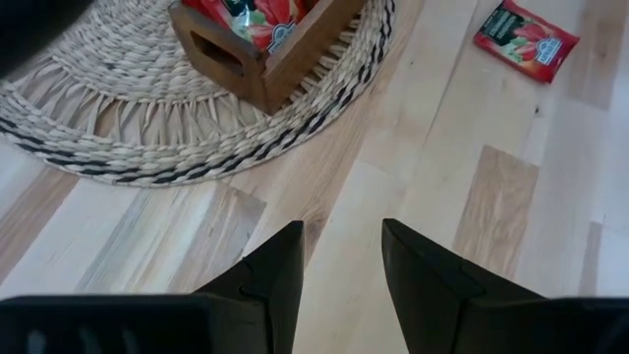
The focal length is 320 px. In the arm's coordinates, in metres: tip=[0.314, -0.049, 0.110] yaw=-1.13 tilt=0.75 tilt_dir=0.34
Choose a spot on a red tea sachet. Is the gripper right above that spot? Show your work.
Red tea sachet: pixel (529, 43)
Going straight down, the gripper lands at: (316, 273)
Offset right in the image ≈ 0.185 m
Offset up in the image ≈ 0.191 m
Image right, in the arm's axes = (cos(yaw), sin(yaw)) = (cos(-1.13), sin(-1.13)) = (0.427, -0.904)
Image up, in the arm's axes = (-sin(yaw), cos(yaw)) = (0.904, 0.427)
Move = offset right × image right + offset up × image up = 0.185 × (0.427, -0.904) + 0.191 × (0.904, 0.427) = (0.252, -0.086) m
Target = tip + move = (0.314, -0.049) + (0.252, -0.086) = (0.566, -0.135) m
Distance to move = √(0.252² + (-0.086)²) = 0.266 m
Lined up (within 0.02 m)? 0.266 ≥ 0.02, so no
